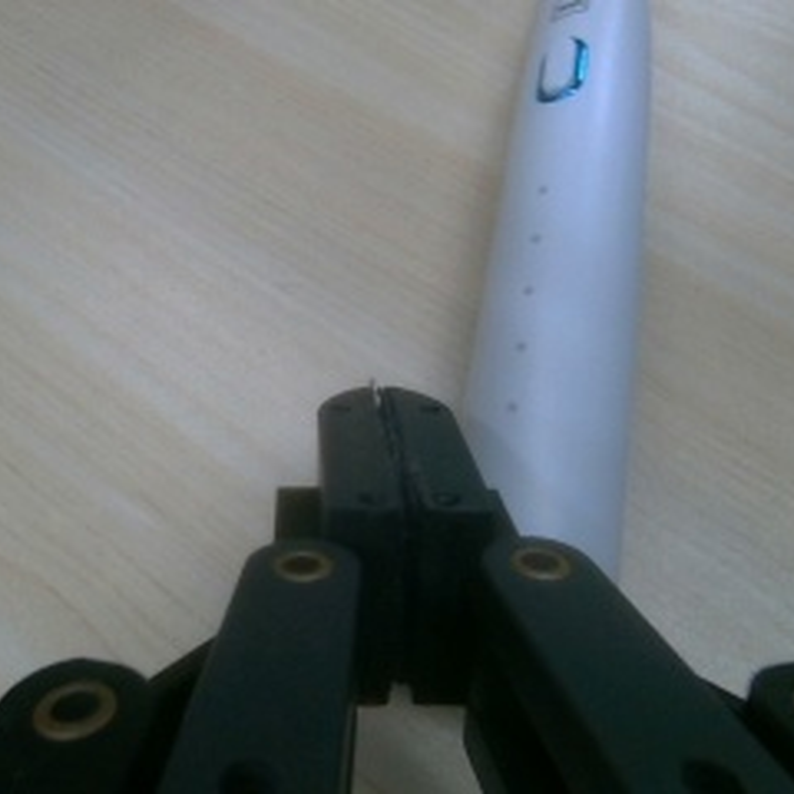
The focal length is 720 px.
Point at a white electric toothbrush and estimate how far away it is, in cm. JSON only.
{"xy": [547, 405], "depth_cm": 9.3}
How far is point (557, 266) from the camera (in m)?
0.124
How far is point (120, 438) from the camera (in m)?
0.133
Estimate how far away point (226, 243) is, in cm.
14.9
